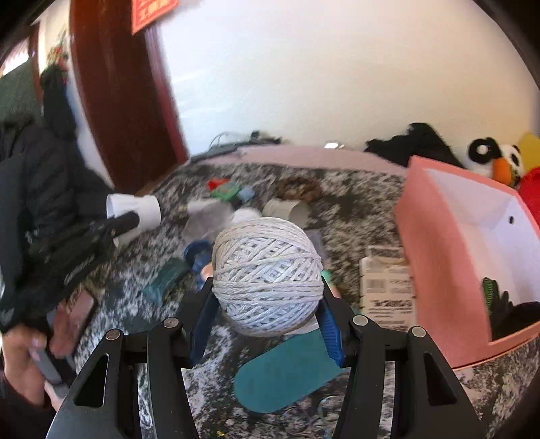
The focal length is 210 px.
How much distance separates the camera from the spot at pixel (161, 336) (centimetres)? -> 6.4 centimetres.
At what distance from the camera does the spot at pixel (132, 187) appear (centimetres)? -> 151.1 centimetres.
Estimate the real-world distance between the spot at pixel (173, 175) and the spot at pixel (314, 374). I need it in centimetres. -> 62.9 centimetres.
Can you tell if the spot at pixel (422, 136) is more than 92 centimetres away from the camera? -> No.
